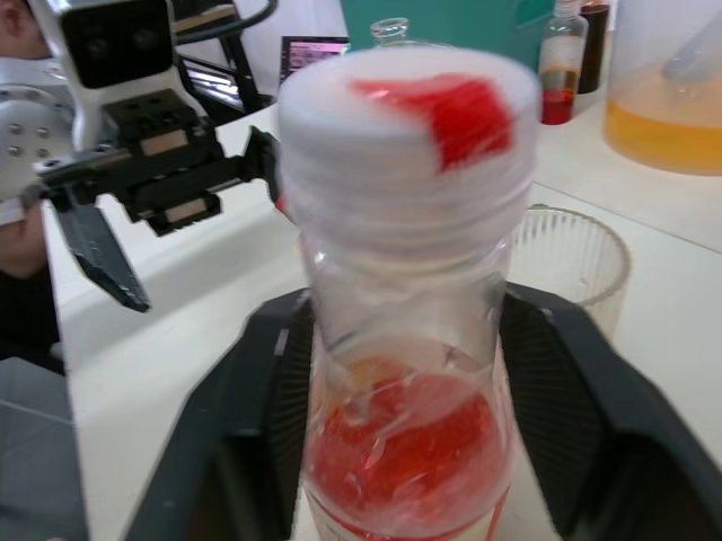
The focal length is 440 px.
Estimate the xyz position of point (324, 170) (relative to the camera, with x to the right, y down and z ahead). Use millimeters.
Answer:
(-5, -13, 62)

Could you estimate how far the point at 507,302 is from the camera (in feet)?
0.282

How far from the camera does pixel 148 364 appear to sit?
30.5 cm

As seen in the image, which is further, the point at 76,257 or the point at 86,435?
the point at 86,435

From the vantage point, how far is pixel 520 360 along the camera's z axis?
0.079 meters

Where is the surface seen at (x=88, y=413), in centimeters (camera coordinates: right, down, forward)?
(-17.1, 9.3, 27.9)

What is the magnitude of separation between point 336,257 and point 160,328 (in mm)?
299

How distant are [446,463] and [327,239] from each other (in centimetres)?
5.5

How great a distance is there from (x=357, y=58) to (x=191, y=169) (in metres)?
0.157

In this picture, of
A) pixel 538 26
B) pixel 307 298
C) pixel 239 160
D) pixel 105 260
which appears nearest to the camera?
pixel 307 298

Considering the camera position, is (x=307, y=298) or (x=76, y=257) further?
(x=76, y=257)

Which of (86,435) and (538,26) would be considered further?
(538,26)

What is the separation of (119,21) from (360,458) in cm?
19.2

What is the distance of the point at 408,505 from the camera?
0.092 meters

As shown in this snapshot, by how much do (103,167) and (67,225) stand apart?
2.9cm

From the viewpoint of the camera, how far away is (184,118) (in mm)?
203

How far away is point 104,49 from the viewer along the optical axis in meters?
0.182

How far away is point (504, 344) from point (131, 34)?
19.3 cm

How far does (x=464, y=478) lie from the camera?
0.095 meters

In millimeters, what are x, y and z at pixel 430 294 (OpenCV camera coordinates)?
(12, 5, 76)

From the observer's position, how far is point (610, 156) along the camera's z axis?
41.5 centimetres

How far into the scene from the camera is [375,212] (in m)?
0.063

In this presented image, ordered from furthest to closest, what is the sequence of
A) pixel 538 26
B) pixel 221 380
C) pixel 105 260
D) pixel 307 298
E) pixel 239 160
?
pixel 538 26 > pixel 239 160 > pixel 105 260 > pixel 307 298 > pixel 221 380
